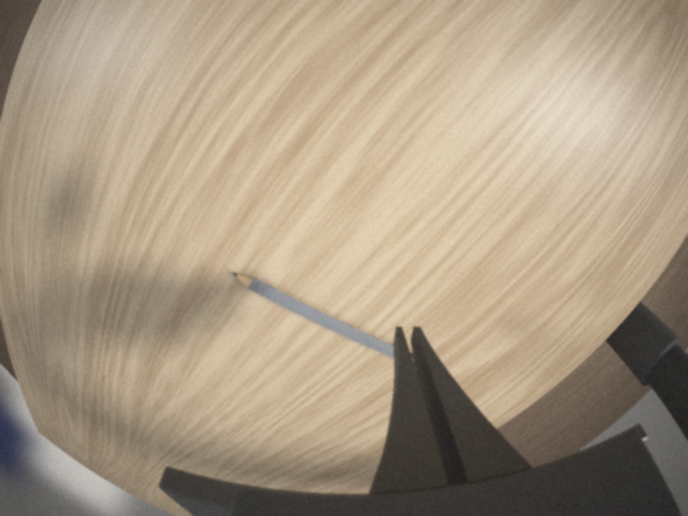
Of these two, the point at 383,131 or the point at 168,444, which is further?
the point at 168,444

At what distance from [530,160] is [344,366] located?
0.618ft

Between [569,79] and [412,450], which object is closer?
[412,450]

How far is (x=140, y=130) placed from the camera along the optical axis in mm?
136

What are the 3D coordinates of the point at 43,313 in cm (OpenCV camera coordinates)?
(-32.2, 5.9, 19.9)

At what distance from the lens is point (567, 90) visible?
125 millimetres

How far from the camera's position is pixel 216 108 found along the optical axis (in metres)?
0.134

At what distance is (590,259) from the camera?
17.5 centimetres

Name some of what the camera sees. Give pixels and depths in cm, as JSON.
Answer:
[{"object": "pencil", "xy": [315, 315], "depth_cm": 18.1}]

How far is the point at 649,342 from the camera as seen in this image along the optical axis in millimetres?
243

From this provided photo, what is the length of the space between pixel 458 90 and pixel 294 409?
0.266 m

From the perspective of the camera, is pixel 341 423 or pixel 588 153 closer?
pixel 588 153

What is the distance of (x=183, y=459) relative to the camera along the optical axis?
0.308 meters

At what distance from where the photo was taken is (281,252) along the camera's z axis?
17.1 cm

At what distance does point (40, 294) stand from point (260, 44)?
31.0 cm

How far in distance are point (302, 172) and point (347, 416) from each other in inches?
8.26

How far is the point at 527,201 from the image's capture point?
0.516ft

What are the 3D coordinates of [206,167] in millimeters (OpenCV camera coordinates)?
(-76, -50, 148)
